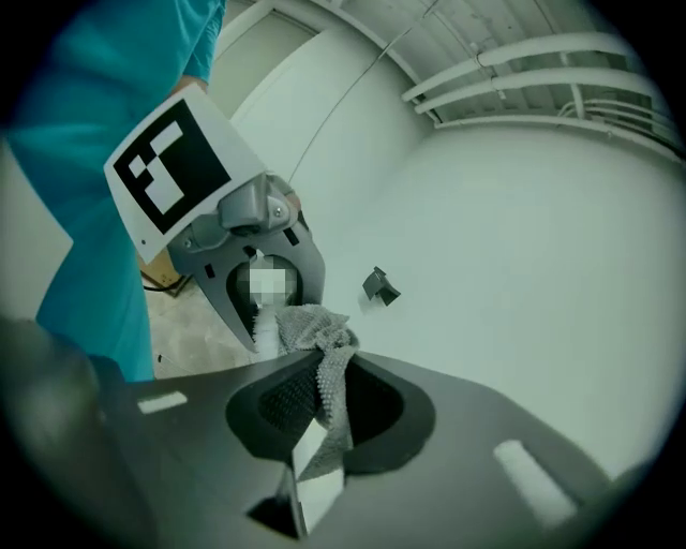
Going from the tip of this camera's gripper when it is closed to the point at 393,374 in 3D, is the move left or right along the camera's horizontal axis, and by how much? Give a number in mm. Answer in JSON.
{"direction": "right", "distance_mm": 31}

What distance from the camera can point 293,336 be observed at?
0.355 feet

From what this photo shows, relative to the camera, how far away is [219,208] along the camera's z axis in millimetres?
67

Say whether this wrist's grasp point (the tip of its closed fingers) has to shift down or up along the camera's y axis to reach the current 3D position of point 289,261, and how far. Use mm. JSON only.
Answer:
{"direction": "up", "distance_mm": 59}

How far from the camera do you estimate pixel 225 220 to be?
7.0 centimetres

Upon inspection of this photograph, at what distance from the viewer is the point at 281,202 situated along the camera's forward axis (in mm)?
94

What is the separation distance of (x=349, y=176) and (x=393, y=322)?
4.670ft

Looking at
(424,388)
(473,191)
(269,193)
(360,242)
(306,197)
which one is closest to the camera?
(424,388)

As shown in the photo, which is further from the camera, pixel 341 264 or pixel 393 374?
pixel 341 264

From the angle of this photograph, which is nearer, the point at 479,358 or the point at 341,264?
the point at 479,358

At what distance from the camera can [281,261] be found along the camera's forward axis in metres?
0.117

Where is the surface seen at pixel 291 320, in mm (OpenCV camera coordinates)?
(-37, 38, 116)

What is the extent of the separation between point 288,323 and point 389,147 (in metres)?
1.902

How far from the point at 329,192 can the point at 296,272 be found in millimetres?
1631

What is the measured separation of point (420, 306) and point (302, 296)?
0.682 meters

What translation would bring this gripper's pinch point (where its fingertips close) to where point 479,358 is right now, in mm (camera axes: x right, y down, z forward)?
(463, 239, 287)

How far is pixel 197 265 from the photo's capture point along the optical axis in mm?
94

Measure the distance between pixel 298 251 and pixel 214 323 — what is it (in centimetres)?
141.1

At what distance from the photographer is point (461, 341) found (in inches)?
18.46

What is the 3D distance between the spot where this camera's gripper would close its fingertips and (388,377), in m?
0.053

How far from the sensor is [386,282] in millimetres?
803

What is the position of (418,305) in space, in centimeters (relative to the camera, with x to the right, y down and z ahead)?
(35.3, 16.1, 68.2)

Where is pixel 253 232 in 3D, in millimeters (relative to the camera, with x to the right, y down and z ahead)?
(-51, -22, 87)

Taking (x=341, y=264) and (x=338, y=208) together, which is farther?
(x=338, y=208)

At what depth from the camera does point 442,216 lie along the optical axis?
2.644 feet

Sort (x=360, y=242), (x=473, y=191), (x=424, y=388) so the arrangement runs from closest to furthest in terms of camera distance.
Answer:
1. (x=424, y=388)
2. (x=473, y=191)
3. (x=360, y=242)

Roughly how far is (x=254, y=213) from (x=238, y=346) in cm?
139.3
